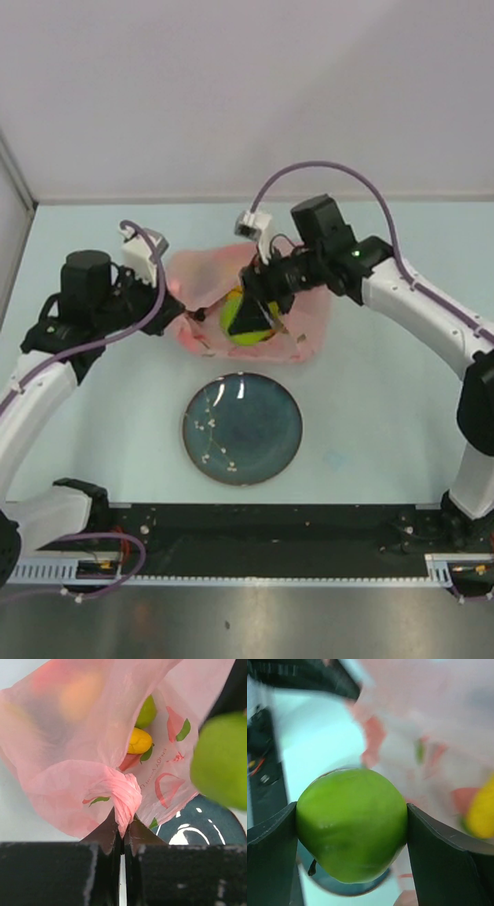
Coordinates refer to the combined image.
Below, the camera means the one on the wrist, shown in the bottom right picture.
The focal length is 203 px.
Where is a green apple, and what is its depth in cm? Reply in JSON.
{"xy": [351, 834], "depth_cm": 11.7}
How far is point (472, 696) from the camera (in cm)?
32.1
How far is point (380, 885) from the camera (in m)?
0.341
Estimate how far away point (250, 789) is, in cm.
49.8
